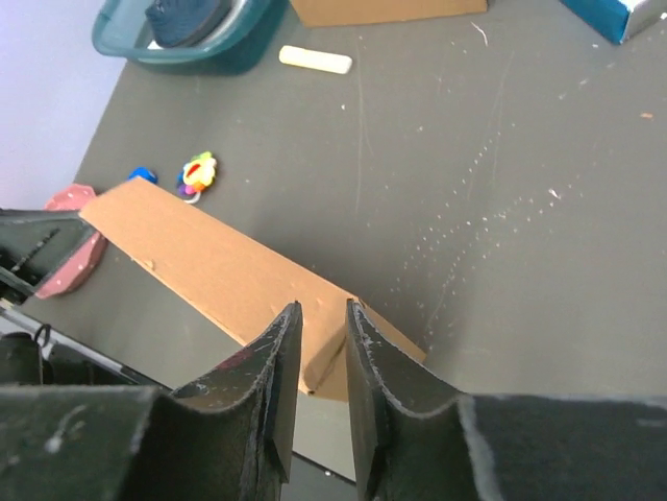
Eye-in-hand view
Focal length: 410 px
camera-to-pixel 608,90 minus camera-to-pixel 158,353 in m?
About -0.143 m
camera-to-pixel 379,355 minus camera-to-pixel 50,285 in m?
About -0.560 m
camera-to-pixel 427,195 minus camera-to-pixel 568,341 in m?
About 0.094 m
